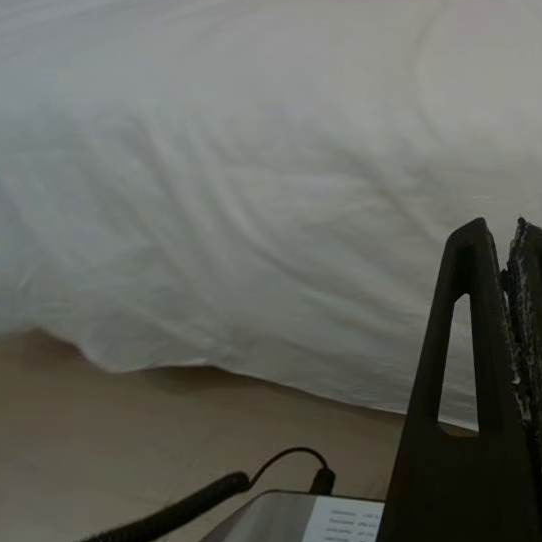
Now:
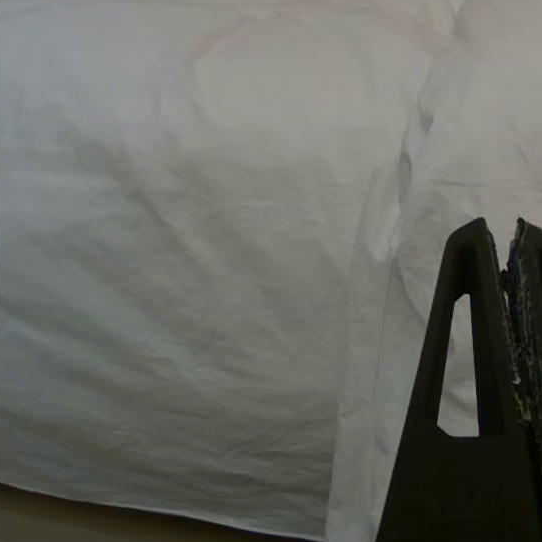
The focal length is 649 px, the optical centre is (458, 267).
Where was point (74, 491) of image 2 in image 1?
[354, 400]
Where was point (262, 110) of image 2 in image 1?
[478, 114]
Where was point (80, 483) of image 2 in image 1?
[358, 395]
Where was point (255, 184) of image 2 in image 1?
[478, 181]
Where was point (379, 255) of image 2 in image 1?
out of view
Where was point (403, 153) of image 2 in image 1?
out of view
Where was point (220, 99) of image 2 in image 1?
[441, 104]
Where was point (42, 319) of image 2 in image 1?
[322, 285]
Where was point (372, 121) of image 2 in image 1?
out of view
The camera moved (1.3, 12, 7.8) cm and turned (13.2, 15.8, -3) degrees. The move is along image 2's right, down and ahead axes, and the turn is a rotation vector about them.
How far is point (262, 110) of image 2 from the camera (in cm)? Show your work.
Match in image 1: (478, 114)
Lens distortion: small
Without the rotation = (478, 114) rotated by (-13.2, -15.8, 3) degrees = (301, 261)
Shift in y = 261 − 110 = 151 px
Pixels from centre = 261 − 267 = -6 px
Depth = (focal length × move down − pixels from centre × move ahead) / shift = (649 × 12 − (-6) × 7.8) / 151 = (7788 − (-46.8)) / 151 = 7834.8 / 151 = 51.9 cm
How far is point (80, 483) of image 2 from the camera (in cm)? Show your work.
Match in image 1: (358, 395)
Lens distortion: small
Without the rotation = (358, 395) rotated by (-13.2, -15.8, 3) degrees = (131, 570)
Shift in y = 570 − 483 = 87 px
Pixels from centre = 570 − 267 = 303 px
Depth = (focal length × move down − pixels from centre × move ahead) / shift = (649 × 12 − 303 × 7.8) / 87 = (7788 − 2363.4) / 87 = 5424.6 / 87 = 62.4 cm
